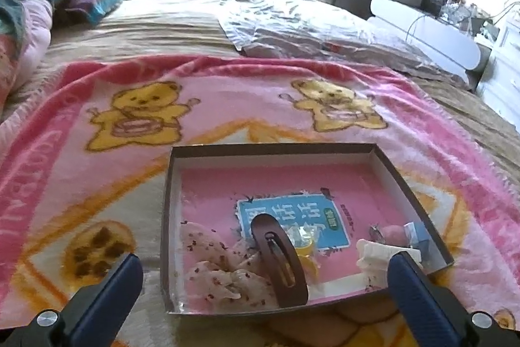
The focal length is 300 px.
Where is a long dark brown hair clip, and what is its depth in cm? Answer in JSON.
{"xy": [283, 269], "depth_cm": 27.3}
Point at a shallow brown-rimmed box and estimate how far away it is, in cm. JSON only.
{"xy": [248, 154], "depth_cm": 40.9}
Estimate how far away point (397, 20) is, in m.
1.83
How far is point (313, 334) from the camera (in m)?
0.25
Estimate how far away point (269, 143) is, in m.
0.41
